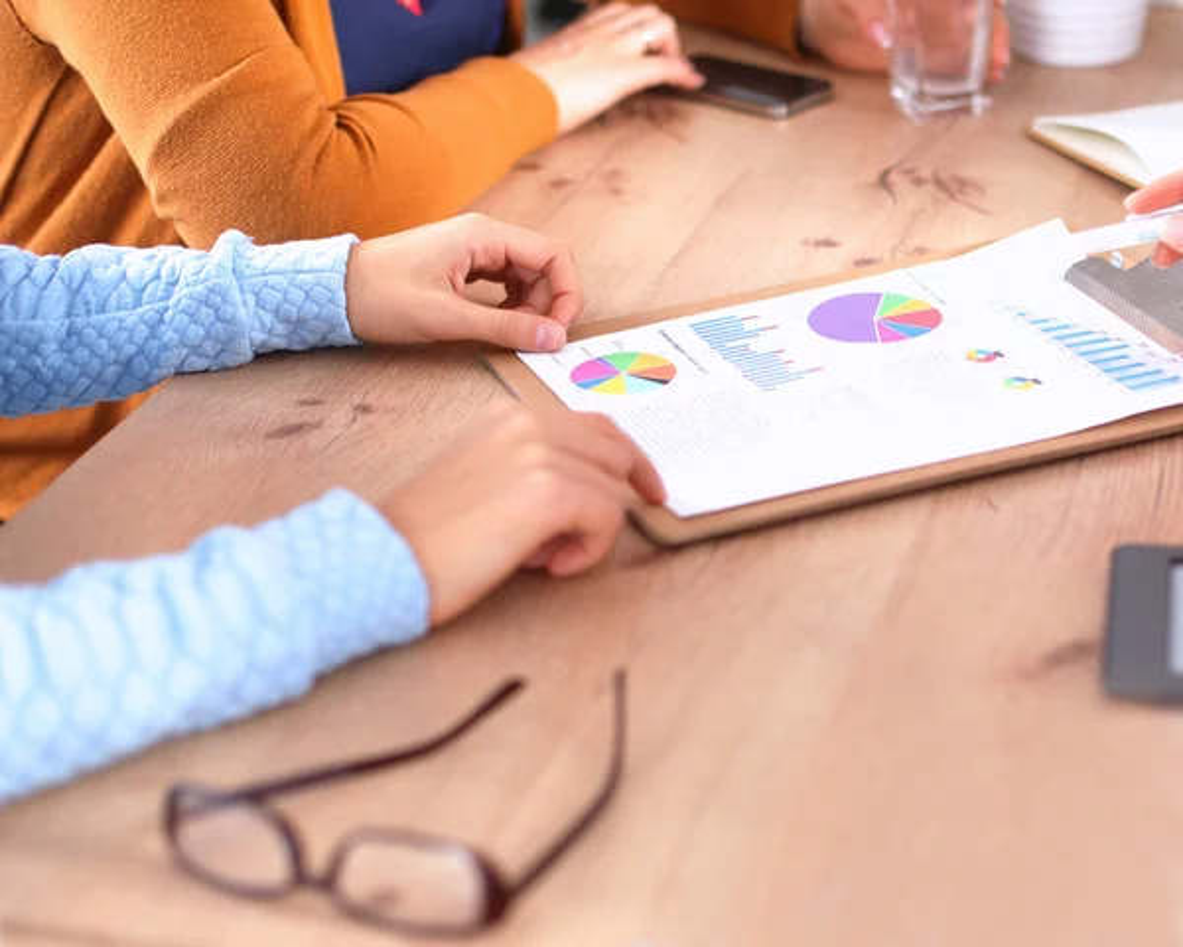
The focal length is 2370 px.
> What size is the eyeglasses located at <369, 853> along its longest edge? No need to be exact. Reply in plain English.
Along its longest axis, the eyeglasses located at <369, 853> measures 0.15 meters.
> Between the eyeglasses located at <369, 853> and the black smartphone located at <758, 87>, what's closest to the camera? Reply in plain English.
Between the eyeglasses located at <369, 853> and the black smartphone located at <758, 87>, the one more in the foreground is the eyeglasses.
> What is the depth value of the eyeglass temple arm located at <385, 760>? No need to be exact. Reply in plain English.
From the lens, the eyeglass temple arm located at <385, 760> is about 0.91 meters away.
